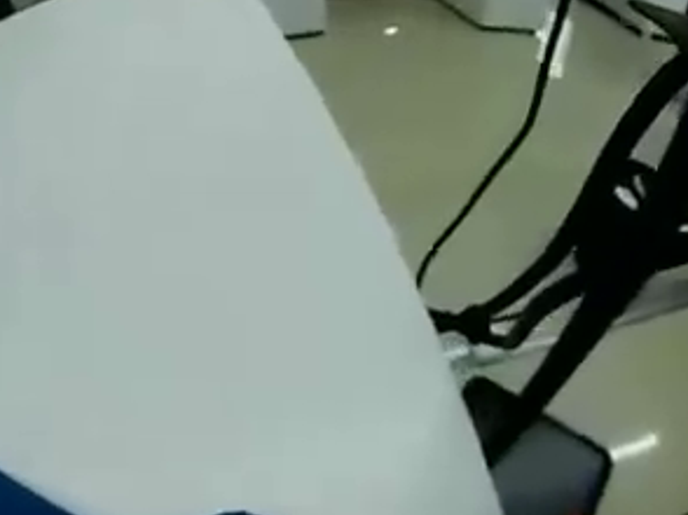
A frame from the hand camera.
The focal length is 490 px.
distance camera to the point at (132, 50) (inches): 16
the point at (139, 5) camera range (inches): 20
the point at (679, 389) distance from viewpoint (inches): 41
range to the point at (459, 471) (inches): 6
